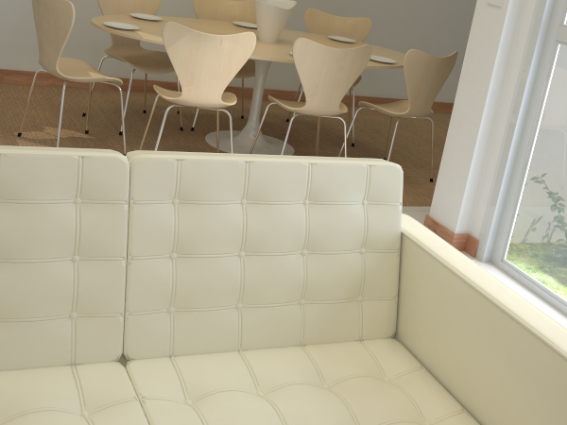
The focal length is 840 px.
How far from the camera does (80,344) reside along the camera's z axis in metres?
2.02

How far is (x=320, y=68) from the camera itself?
475 centimetres

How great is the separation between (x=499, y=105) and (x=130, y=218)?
266cm

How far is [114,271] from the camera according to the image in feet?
6.67

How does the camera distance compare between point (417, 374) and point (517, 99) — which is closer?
point (417, 374)

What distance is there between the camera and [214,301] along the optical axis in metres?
2.15

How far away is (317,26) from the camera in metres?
6.28

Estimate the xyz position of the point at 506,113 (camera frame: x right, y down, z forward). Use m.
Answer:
(1.12, -0.50, 4.14)

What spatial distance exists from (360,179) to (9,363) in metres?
1.00

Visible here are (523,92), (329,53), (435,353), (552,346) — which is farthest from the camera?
(329,53)

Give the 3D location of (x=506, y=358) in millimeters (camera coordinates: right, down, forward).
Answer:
(527, 343, 1970)

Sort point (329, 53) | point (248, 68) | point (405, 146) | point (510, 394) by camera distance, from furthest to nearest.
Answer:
point (405, 146), point (248, 68), point (329, 53), point (510, 394)

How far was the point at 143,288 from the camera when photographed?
6.79ft

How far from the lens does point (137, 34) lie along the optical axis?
16.0 ft

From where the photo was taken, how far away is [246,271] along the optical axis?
2.18 m

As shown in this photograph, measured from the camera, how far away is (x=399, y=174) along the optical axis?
2.35 meters

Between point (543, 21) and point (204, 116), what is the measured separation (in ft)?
9.84

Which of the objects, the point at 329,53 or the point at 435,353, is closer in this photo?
the point at 435,353

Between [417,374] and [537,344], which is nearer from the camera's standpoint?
[537,344]

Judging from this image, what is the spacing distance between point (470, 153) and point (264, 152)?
1722 mm

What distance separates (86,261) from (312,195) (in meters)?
0.61

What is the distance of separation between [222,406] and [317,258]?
1.64 ft

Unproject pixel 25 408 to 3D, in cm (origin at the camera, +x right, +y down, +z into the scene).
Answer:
(-55, 42, 185)
